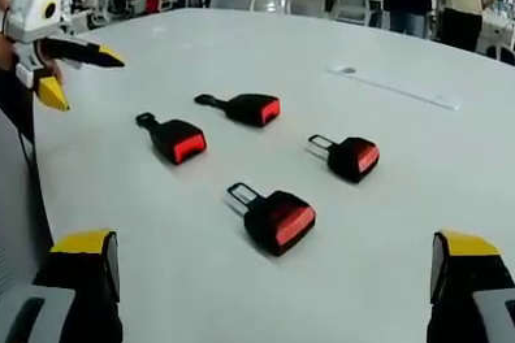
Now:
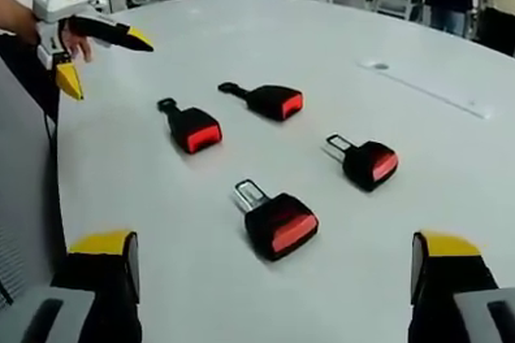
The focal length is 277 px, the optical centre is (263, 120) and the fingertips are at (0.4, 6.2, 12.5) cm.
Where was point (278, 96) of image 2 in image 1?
[257, 103]
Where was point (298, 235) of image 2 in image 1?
[299, 228]
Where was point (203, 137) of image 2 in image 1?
[188, 146]
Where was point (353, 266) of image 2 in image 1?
[353, 254]
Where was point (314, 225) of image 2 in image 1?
[311, 218]
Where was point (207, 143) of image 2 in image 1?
[192, 152]
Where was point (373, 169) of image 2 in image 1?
[358, 162]
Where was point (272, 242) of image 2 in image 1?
[276, 236]
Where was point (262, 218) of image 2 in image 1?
[260, 217]
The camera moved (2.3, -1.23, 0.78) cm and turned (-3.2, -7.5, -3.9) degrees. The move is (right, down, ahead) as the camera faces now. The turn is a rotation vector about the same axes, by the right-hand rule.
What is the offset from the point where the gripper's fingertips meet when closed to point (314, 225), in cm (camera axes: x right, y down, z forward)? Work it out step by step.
Match in image 1: (311, 218)
Lens distortion: small
With the camera's turn undone = (311, 218) rotated by (3.2, 7.5, 3.9) degrees = (342, 208)
Disparity in x = 342 - 314 = 28 px
Pixels from centre = 342 - 263 = 79 px
Depth = (focal length · move right - pixels from centre · move ahead) / disparity = (277 · 2.3 - 79 · 0.78) / 28 = (637.1 - 61.62) / 28 = 575.48 / 28 = 20.6 cm
Right of the camera ≈ 4.0 cm
Down from the camera ≈ 8.3 cm
Offset = (right, down, depth) - fingertips = (4.0, 8.3, 20.6) - (0.4, 6.2, 12.5) = (3.6, 2.1, 8.1) cm
Would the fingertips close on that exact spot? no
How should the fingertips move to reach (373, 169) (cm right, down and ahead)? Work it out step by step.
Match in image 1: (358, 162)
Lens distortion: too large to triangulate
Depth ≈ 25.4 cm
Right of the camera ≈ 10.9 cm
Down from the camera ≈ 4.8 cm
Offset = (right, down, depth) - fingertips = (10.9, 4.8, 25.4) - (0.4, 6.2, 12.5) = (10.5, -1.4, 12.9) cm
Would the fingertips close on that exact spot? no
